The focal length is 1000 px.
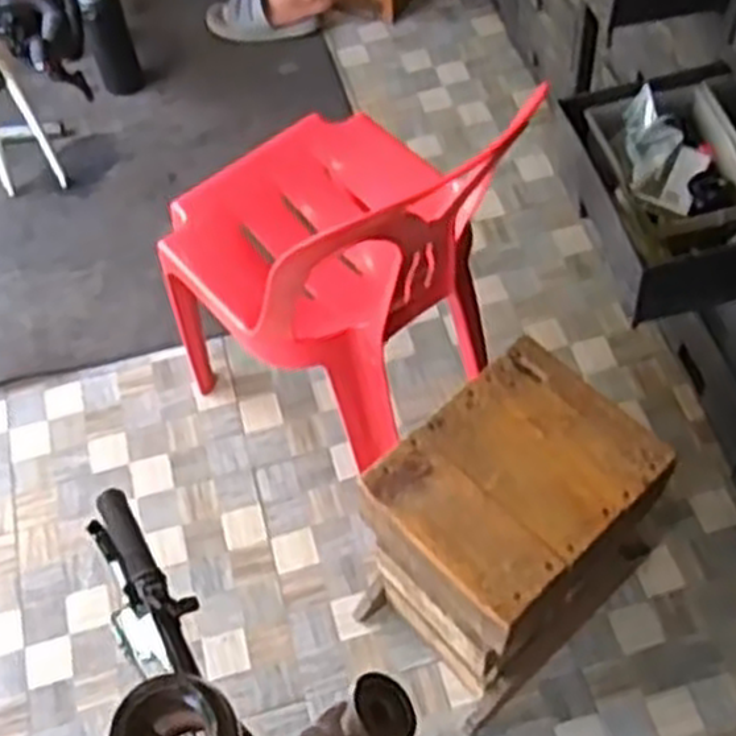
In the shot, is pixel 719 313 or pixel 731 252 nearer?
pixel 731 252

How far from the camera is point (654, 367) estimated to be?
1.726 m

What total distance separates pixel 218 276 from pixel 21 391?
1.892 ft

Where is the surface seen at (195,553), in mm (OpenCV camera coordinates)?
(-268, 288, 1572)

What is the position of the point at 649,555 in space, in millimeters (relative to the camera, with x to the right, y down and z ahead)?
(432, 288, 1545)

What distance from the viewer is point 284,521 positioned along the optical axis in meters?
1.604

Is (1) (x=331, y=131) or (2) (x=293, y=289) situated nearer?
(2) (x=293, y=289)

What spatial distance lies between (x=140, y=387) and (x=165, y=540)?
300 millimetres

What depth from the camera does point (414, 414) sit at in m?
1.743

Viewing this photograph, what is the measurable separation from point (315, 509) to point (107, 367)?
0.484 meters

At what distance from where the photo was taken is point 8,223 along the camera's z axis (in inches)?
77.07

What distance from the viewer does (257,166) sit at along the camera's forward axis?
4.774ft

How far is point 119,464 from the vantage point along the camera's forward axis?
5.556ft

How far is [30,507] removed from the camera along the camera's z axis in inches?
65.45

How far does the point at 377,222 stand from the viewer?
3.479 ft

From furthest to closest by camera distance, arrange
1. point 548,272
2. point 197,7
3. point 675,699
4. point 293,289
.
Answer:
point 197,7 > point 548,272 > point 675,699 > point 293,289

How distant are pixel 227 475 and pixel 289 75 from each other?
0.965 meters

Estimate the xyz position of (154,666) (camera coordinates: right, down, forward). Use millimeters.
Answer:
(-175, 245, 834)

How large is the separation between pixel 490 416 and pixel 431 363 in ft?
1.631

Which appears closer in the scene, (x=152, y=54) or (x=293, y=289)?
(x=293, y=289)

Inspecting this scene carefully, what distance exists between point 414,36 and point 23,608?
1.435 metres

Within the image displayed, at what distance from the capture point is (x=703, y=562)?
5.058 ft

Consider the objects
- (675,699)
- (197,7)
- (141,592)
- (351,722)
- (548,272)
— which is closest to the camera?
(351,722)
